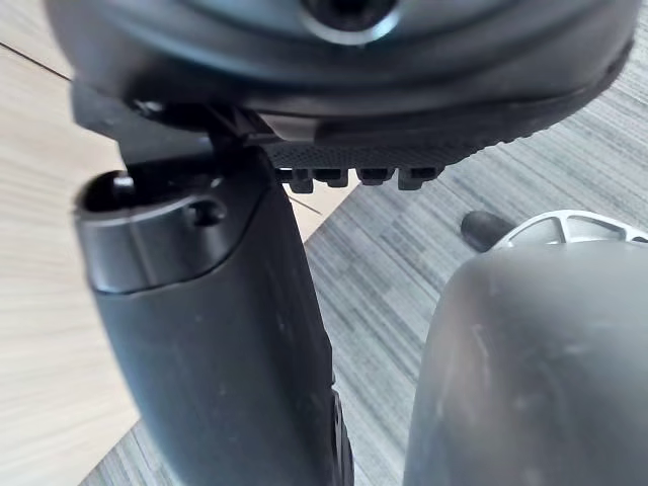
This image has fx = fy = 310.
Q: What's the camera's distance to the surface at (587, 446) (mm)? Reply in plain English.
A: Looks like 63 millimeters.
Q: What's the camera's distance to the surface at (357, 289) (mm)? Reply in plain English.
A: Looks like 656 millimeters.
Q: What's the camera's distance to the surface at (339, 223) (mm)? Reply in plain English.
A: Looks like 697 millimeters.
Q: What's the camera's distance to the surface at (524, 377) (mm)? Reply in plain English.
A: Looks like 79 millimeters.
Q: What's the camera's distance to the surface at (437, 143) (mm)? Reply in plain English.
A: Looks like 64 millimeters.
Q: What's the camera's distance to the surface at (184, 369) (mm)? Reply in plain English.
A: Looks like 46 millimeters.
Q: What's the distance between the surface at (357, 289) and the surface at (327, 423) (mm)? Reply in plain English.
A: ~594 millimeters
